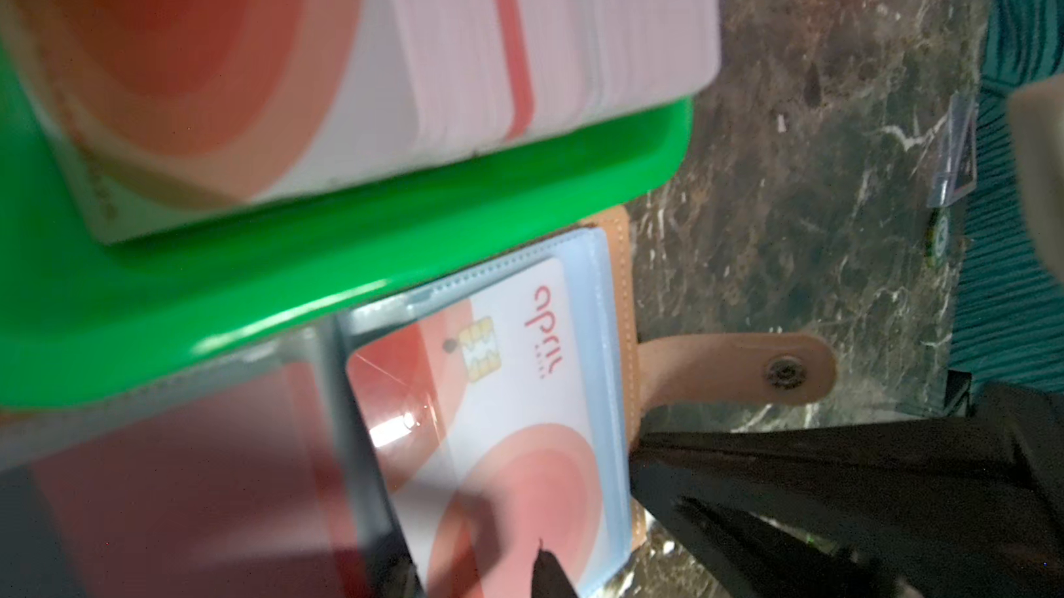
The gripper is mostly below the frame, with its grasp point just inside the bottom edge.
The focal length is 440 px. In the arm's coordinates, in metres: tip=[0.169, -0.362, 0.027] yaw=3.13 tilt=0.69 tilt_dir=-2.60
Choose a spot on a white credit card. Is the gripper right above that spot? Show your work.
White credit card: pixel (505, 464)
Going straight down, the gripper lands at: (461, 568)
Error right in the image ≈ 0.012 m
Error up in the image ≈ 0.021 m
Image right, in the arm's axes = (cos(yaw), sin(yaw)) = (cos(3.13), sin(3.13)) = (-1.000, 0.012)
Image up, in the arm's axes = (-sin(yaw), cos(yaw)) = (-0.012, -1.000)
Move = error right × image right + error up × image up = 0.012 × (-1.000, 0.012) + 0.021 × (-0.012, -1.000) = (-0.012, -0.021) m
Target = tip + move = (0.169, -0.362) + (-0.012, -0.021) = (0.157, -0.383) m
Length of the move = √((-0.012)² + (-0.021)²) = 0.024 m
Lined up (within 0.02 m)? 0.024 ≥ 0.02, so no
